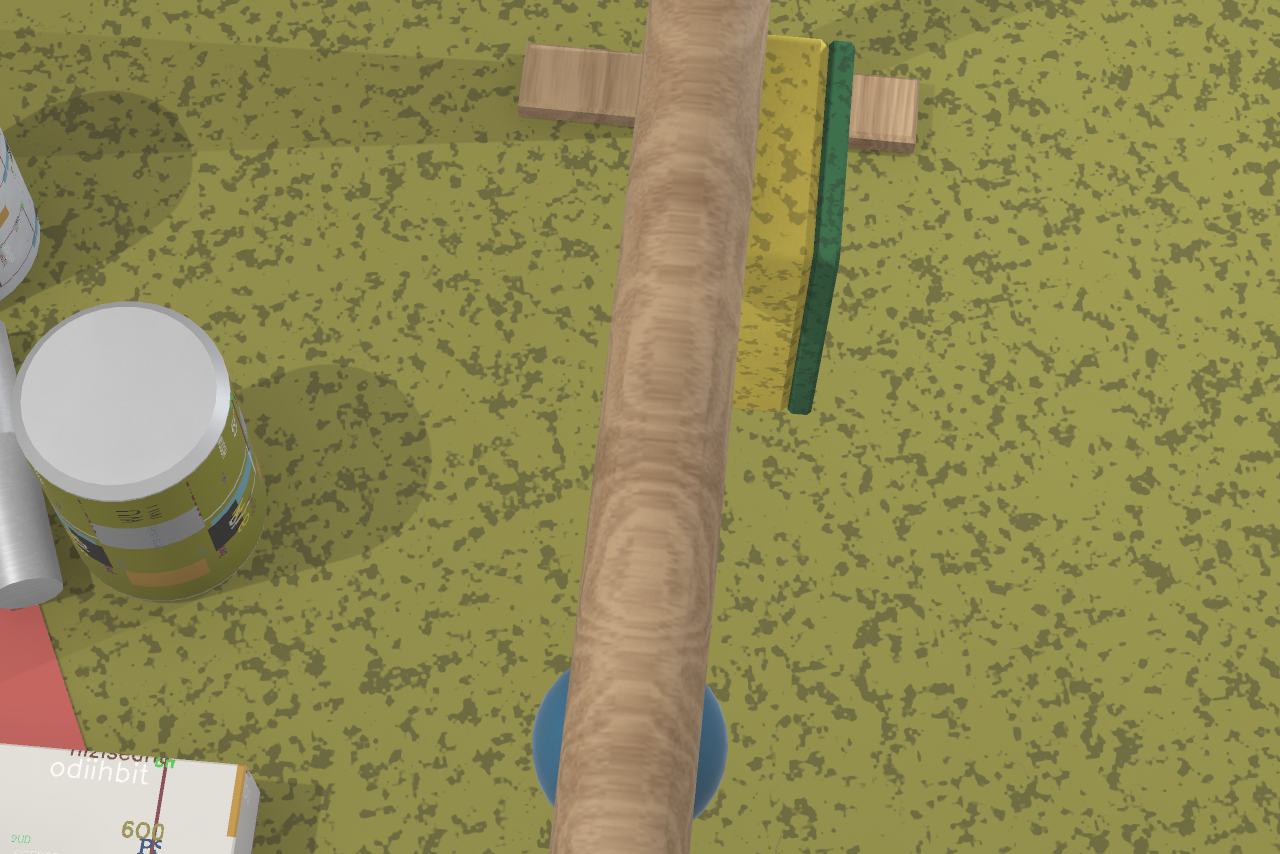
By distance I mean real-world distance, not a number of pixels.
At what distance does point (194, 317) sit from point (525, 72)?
0.166m

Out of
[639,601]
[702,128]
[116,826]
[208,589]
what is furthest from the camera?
[208,589]

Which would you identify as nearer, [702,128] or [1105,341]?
[702,128]

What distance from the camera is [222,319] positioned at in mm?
988

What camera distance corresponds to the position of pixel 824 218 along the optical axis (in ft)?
1.862

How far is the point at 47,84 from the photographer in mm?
1028

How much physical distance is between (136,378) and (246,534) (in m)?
0.095

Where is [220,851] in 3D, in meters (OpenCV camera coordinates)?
(-0.143, 0.145, 0.863)

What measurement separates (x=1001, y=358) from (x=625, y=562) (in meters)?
0.500

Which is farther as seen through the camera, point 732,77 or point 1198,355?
point 1198,355

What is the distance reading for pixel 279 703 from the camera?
92.7cm

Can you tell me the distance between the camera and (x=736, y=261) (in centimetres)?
54.3

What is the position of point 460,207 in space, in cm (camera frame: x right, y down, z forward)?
(-7.2, -8.7, 100.8)

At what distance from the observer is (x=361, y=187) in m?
1.011

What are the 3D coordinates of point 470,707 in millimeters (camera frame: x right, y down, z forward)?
(-62, 103, 927)

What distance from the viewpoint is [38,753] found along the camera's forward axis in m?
0.876

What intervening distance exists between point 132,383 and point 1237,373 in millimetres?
424

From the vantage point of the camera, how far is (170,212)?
1006 millimetres

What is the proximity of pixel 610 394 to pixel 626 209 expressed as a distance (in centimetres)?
4.6

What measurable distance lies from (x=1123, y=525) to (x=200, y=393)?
0.351 metres

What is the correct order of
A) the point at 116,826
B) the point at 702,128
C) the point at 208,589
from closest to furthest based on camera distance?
the point at 702,128, the point at 116,826, the point at 208,589

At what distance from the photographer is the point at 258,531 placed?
3.093 ft

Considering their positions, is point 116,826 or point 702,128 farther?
point 116,826
